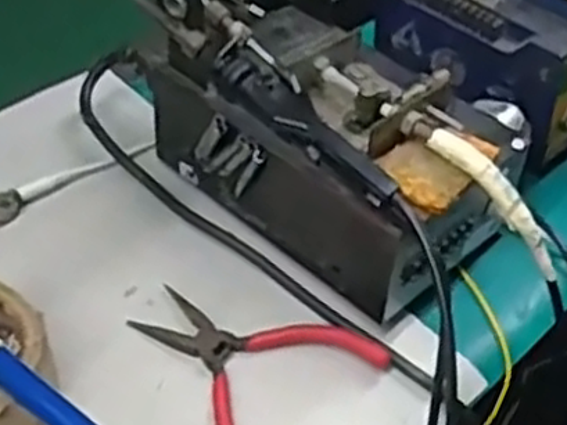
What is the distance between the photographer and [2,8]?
726 millimetres

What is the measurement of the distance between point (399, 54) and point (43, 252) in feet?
0.81

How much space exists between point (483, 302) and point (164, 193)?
19.0 centimetres

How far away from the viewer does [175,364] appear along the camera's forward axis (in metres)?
0.46

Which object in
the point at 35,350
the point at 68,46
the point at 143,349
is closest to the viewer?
the point at 35,350

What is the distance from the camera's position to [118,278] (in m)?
0.50

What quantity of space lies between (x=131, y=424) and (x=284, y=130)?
0.16 metres

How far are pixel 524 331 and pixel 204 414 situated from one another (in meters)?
0.17

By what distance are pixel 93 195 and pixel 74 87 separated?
8.0 centimetres

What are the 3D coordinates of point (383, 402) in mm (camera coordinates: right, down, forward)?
(49, 93, 452)

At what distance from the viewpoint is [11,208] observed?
0.52 metres

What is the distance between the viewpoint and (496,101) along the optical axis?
51.7cm

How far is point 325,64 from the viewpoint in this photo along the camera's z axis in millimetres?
488

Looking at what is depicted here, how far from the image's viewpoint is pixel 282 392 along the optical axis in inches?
17.68

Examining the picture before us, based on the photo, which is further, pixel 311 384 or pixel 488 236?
pixel 488 236

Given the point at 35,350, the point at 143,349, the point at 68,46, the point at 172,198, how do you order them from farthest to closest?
the point at 68,46 → the point at 172,198 → the point at 143,349 → the point at 35,350

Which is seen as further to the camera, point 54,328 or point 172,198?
point 172,198

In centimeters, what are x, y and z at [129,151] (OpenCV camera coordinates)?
(-9.0, -3.6, 55.0)

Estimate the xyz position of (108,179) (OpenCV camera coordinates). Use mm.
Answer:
(-99, -19, 538)

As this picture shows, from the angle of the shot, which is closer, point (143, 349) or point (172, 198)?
point (143, 349)

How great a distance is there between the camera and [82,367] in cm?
46.6

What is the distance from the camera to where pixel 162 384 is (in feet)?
1.50

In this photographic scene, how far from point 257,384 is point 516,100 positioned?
0.21 metres
